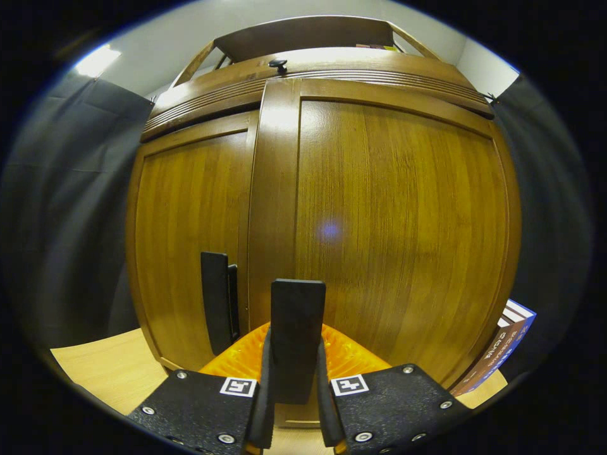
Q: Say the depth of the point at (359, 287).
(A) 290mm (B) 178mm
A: B
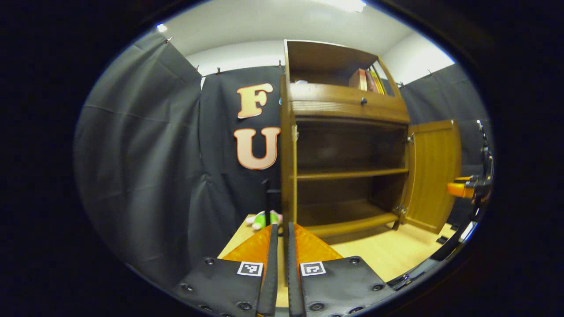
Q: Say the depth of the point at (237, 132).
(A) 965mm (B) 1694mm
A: A
